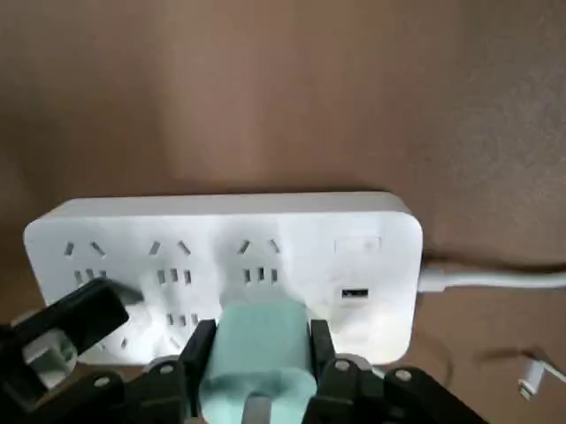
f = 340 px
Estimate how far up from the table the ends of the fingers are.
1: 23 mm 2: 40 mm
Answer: 2
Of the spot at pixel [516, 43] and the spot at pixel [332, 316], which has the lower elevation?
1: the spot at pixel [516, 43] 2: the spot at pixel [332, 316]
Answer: 1
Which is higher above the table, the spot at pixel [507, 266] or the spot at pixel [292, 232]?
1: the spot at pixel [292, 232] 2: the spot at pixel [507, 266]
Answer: 1
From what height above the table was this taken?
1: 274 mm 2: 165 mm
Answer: 2
